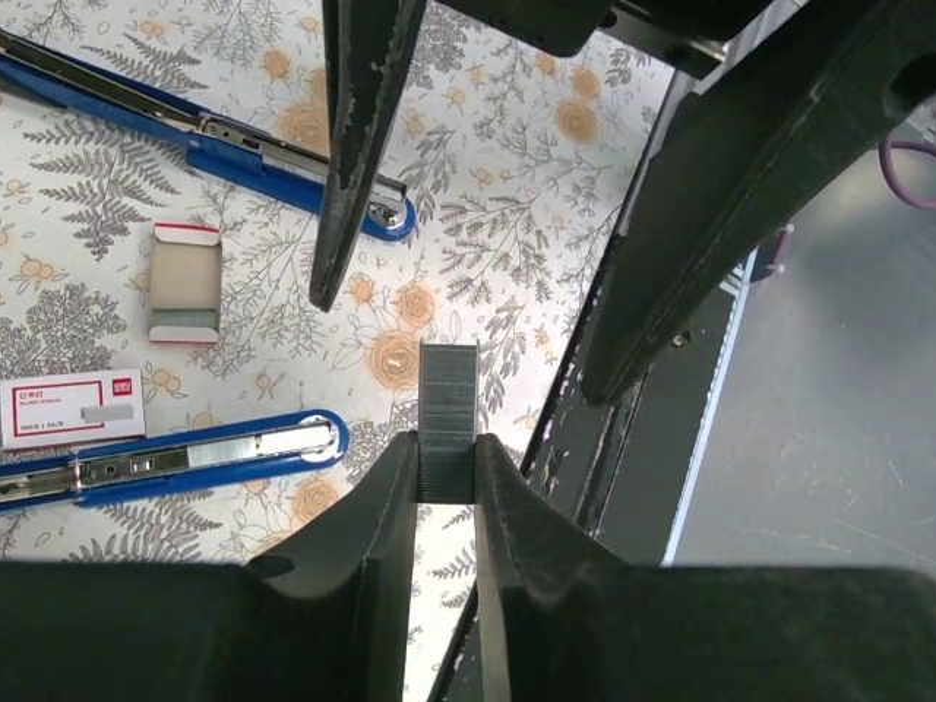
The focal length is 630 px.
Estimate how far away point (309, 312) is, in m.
0.409
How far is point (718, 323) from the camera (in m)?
0.518
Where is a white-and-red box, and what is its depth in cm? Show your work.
Position in the image: (76, 408)
Edges: (68, 375), (75, 442)
Size in pixels = sqrt((75 - 68)^2 + (442 - 375)^2) = 67 px
True size ≈ 3.7 cm
Depth = focal length * true size / size in pixels = 630 * 3.7 / 67 = 34.8 cm
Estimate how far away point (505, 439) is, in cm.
43.5
